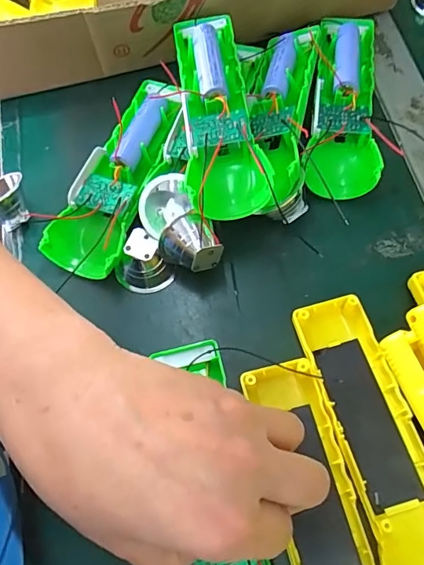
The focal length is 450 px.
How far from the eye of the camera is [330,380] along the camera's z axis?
0.38 metres

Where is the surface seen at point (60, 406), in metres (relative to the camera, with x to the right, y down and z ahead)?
(-0.054, 0.044, 0.160)

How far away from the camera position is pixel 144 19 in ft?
1.06

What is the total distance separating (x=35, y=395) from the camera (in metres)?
0.16

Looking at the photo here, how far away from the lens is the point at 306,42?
35.1 cm

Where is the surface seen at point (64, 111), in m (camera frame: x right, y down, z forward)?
(-0.119, -0.138, 0.361)

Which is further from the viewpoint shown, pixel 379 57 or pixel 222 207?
pixel 379 57

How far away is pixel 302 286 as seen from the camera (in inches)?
11.62

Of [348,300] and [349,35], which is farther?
[349,35]

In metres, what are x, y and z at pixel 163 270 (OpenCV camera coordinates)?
(-0.032, -0.008, 0.296)

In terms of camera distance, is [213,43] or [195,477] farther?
[213,43]

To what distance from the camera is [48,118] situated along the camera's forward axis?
35.6cm

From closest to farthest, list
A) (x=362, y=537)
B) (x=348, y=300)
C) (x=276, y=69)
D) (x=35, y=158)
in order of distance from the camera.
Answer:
(x=362, y=537) → (x=348, y=300) → (x=276, y=69) → (x=35, y=158)

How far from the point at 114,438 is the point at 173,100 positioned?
267mm

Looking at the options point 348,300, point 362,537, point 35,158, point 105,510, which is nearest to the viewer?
point 105,510

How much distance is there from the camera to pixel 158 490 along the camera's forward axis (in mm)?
157

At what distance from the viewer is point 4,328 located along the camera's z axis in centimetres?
16.6

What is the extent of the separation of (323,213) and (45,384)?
0.22 m

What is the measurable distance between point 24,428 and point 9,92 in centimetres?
30.1

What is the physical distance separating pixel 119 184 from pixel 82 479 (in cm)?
19.9

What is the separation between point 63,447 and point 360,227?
0.24 metres

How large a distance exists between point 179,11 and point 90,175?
0.14 m

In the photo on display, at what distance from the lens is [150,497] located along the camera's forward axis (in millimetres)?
157
